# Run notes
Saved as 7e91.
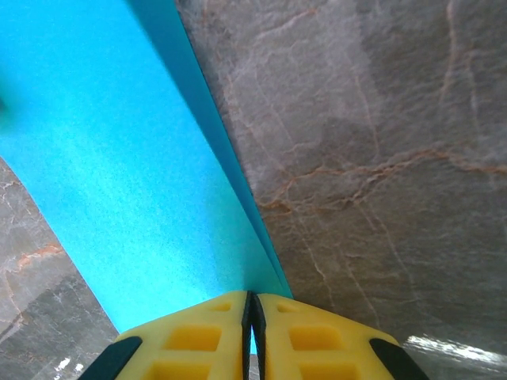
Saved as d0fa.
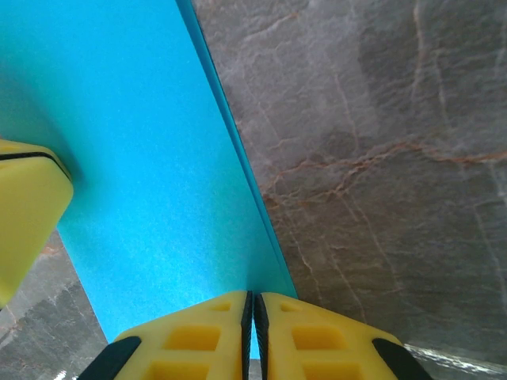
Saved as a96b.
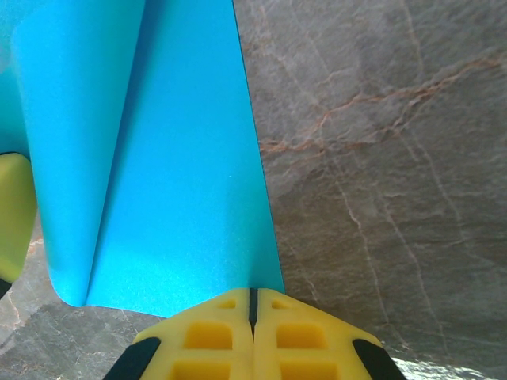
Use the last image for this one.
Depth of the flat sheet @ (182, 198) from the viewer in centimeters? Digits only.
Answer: 9.1
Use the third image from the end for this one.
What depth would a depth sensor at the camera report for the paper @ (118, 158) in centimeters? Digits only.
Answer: 9.1
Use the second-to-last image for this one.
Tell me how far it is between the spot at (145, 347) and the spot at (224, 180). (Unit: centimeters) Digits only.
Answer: 4.1
